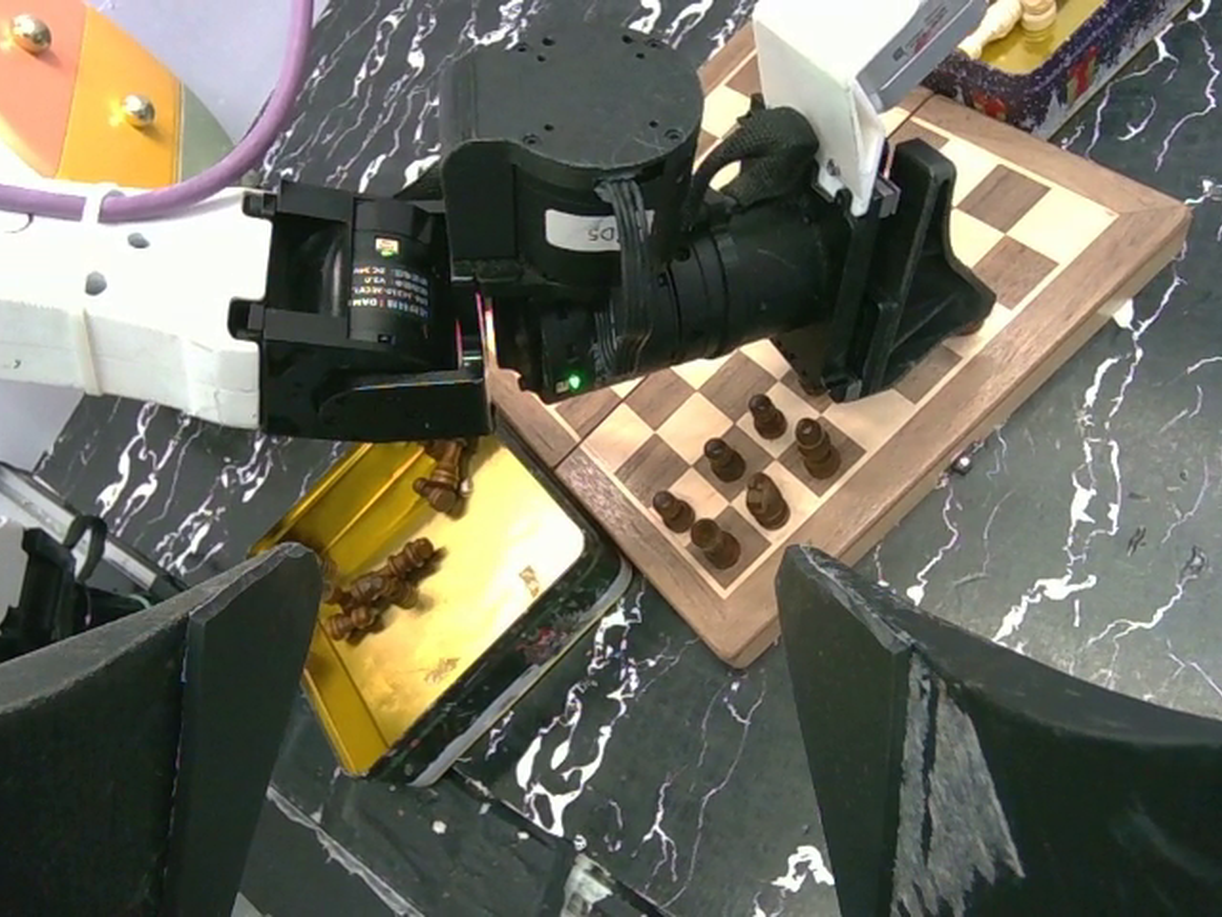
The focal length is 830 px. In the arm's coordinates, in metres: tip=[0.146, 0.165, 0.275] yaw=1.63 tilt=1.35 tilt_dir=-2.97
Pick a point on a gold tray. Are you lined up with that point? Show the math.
Gold tray: pixel (379, 679)
Spot straight below the gripper: (835, 740)
Error right in the picture ≈ -0.251 m
Error up in the picture ≈ 0.050 m
Picture right, in the arm's axes = (cos(yaw), sin(yaw)) = (cos(1.63), sin(1.63)) = (-0.059, 0.998)
Picture up, in the arm's axes = (-sin(yaw), cos(yaw)) = (-0.998, -0.059)
Move = error right × picture right + error up × picture up = -0.251 × (-0.059, 0.998) + 0.050 × (-0.998, -0.059) = (-0.035, -0.253) m
Goal = tip + move = (0.146, 0.165) + (-0.035, -0.253) = (0.111, -0.088) m
Length of the move = √((-0.035)² + (-0.253)²) = 0.255 m
Lined up (within 0.02 m)? 0.255 ≥ 0.02, so no
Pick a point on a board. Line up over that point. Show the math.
Board: pixel (1064, 234)
Spot straight below the gripper: (835, 740)
Error right in the picture ≈ 0.139 m
Error up in the picture ≈ 0.211 m
Picture right, in the arm's axes = (cos(yaw), sin(yaw)) = (cos(1.63), sin(1.63)) = (-0.059, 0.998)
Picture up, in the arm's axes = (-sin(yaw), cos(yaw)) = (-0.998, -0.059)
Move = error right × picture right + error up × picture up = 0.139 × (-0.059, 0.998) + 0.211 × (-0.998, -0.059) = (-0.219, 0.126) m
Goal = tip + move = (0.146, 0.165) + (-0.219, 0.126) = (-0.073, 0.291) m
Length of the move = √((-0.219)² + 0.126²) = 0.253 m
Lined up to begin with (within 0.02 m)? 0.253 ≥ 0.02, so no
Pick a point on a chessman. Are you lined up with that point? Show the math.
Chessman: pixel (384, 591)
Spot straight below the gripper: (835, 740)
Error right in the picture ≈ -0.235 m
Error up in the picture ≈ 0.094 m
Picture right, in the arm's axes = (cos(yaw), sin(yaw)) = (cos(1.63), sin(1.63)) = (-0.059, 0.998)
Picture up, in the arm's axes = (-sin(yaw), cos(yaw)) = (-0.998, -0.059)
Move = error right × picture right + error up × picture up = -0.235 × (-0.059, 0.998) + 0.094 × (-0.998, -0.059) = (-0.080, -0.240) m
Goal = tip + move = (0.146, 0.165) + (-0.080, -0.240) = (0.066, -0.075) m
Length of the move = √((-0.080)² + (-0.240)²) = 0.253 m
Lined up (within 0.02 m)? 0.253 ≥ 0.02, so no
